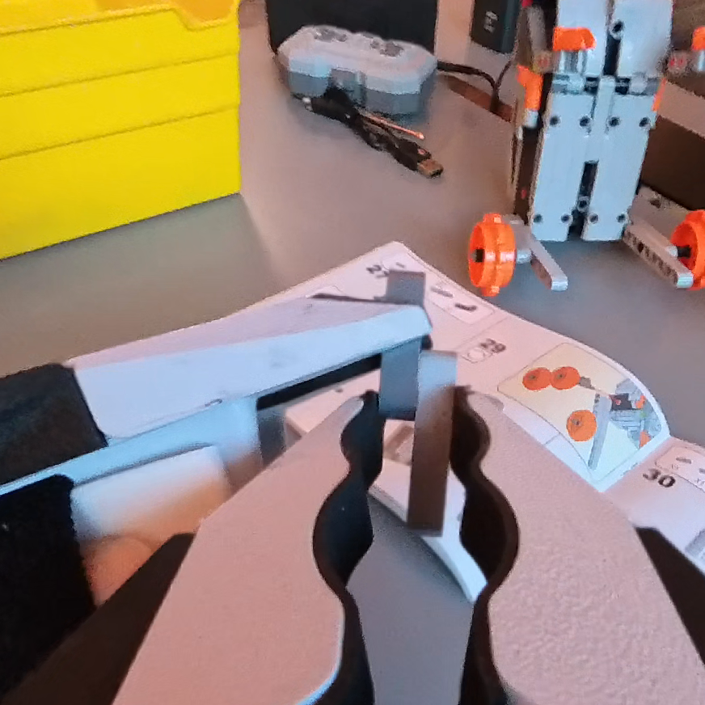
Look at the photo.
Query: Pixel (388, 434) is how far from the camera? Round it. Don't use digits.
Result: Twenty-six centimetres
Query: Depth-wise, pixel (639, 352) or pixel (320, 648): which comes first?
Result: Pixel (320, 648)
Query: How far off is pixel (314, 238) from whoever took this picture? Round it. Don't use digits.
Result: Thirty-eight centimetres
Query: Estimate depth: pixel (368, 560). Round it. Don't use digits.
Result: Twenty-three centimetres
